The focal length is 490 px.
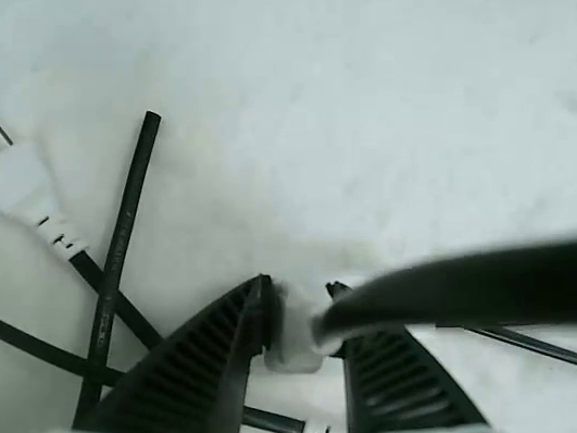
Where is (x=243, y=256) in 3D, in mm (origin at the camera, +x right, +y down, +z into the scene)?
(-15, 13, 161)

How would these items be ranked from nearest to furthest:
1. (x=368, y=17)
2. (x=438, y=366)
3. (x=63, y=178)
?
(x=438, y=366)
(x=63, y=178)
(x=368, y=17)

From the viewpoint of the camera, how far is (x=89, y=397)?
0.464 ft

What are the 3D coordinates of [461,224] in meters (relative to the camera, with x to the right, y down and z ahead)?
(0.061, 0.003, 0.171)

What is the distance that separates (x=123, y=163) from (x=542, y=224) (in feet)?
0.49

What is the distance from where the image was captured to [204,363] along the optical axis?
9.4 cm

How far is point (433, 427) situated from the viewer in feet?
0.26

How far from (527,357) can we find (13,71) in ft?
0.65

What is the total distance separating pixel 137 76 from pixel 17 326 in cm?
9.1

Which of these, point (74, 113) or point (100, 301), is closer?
point (100, 301)

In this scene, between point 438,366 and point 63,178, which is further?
point 63,178

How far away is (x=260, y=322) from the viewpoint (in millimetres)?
117

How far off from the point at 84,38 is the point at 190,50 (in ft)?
0.12

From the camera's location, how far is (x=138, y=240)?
0.16m

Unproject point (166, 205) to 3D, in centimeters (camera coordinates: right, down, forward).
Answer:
(-4.0, -0.4, 16.4)

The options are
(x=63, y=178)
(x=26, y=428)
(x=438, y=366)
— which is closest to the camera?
(x=438, y=366)

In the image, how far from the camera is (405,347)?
0.10m

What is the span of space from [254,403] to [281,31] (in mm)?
134

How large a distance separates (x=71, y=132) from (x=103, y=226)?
0.04m

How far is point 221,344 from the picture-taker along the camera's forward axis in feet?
0.33

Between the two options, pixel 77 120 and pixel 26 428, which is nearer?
pixel 26 428

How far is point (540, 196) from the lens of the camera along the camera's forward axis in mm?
177

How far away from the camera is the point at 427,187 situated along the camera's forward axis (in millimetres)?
174
